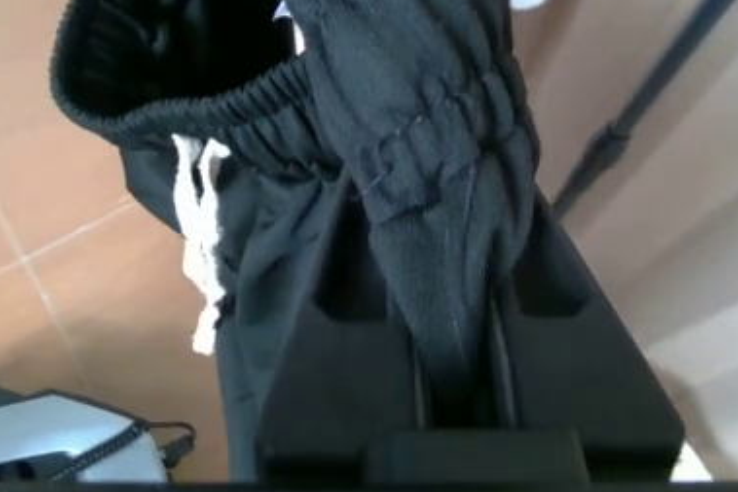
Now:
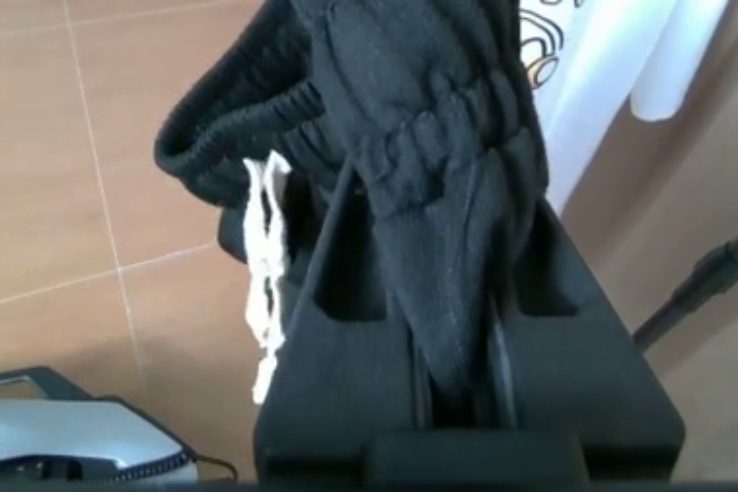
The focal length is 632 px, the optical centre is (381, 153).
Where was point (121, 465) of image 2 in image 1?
[73, 454]
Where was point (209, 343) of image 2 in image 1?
[140, 309]
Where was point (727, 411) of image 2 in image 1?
[634, 259]
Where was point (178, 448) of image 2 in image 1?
[128, 422]
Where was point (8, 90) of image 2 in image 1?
out of view
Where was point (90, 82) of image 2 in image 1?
out of view
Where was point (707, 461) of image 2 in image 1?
[623, 306]
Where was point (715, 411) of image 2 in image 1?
[624, 261]
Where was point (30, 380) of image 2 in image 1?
out of view
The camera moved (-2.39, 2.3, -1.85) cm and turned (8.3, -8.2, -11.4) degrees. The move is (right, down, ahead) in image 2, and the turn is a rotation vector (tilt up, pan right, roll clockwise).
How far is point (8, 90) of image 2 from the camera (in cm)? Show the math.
In image 1: out of view, so can't triangulate
Estimated depth: about 153.9 cm
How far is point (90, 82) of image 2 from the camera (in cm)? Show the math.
In image 1: out of view, so can't triangulate
Estimated depth: about 160.8 cm
